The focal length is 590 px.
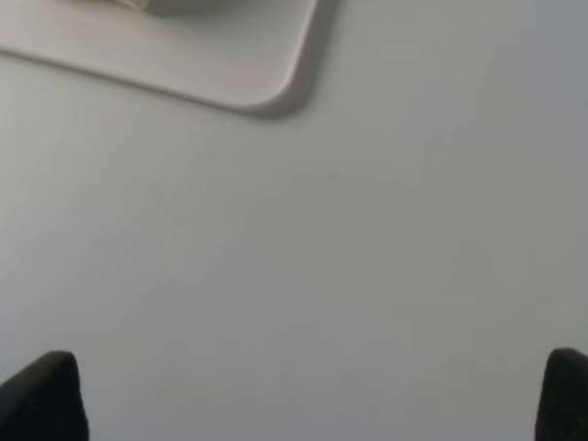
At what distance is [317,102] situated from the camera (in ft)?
1.321

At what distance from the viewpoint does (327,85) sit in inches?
15.98

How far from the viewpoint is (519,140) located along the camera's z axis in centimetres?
40.0

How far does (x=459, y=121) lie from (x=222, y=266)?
7.31 inches

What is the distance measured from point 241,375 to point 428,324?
0.390 feet

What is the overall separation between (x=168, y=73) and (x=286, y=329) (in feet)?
0.621

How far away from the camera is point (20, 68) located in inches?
15.78

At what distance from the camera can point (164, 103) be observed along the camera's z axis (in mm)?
398

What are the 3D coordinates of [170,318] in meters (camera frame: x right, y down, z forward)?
(-0.076, 0.061, 0.366)

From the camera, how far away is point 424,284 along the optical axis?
14.78 inches

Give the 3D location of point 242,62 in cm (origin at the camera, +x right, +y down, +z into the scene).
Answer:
(-3.5, -10.8, 40.7)

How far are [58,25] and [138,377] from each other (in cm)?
24.3

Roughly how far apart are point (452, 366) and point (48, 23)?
349mm

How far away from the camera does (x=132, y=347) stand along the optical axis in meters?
0.361

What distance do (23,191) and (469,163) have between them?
29.0cm

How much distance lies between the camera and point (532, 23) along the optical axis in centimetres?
42.1

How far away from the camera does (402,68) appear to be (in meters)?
0.410

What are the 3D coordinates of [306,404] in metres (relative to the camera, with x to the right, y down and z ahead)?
(0.007, 0.110, 0.356)
